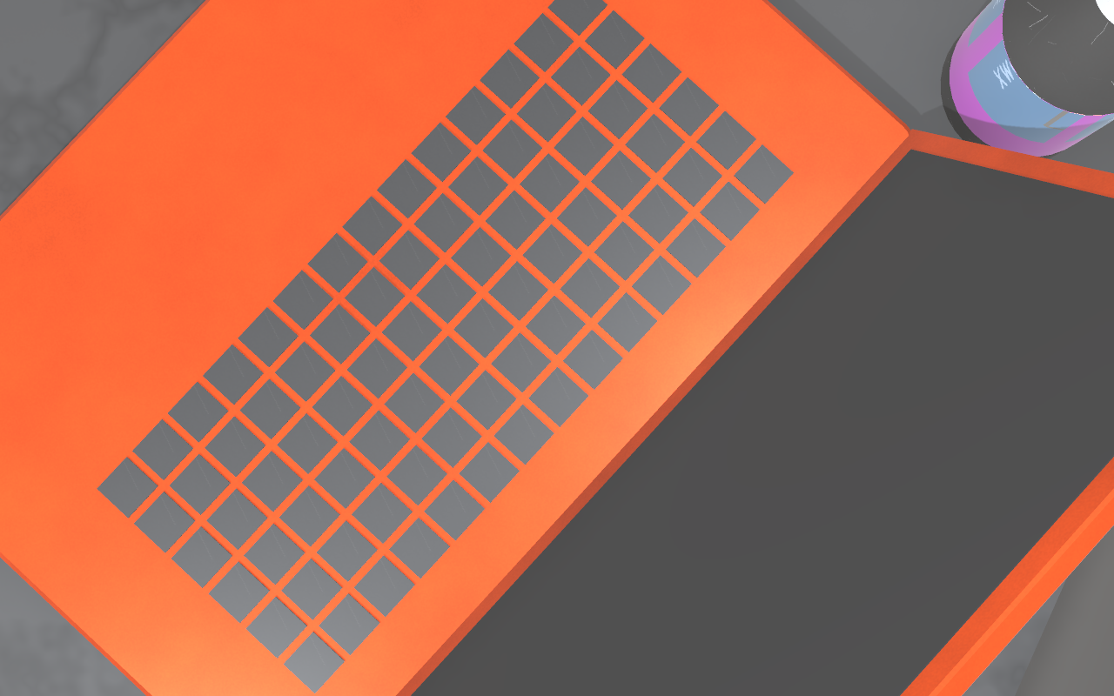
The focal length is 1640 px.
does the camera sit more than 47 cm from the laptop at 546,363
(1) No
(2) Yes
2
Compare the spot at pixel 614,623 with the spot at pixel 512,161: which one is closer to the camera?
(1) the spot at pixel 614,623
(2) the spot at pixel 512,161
1
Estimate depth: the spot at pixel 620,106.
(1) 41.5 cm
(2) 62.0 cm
2
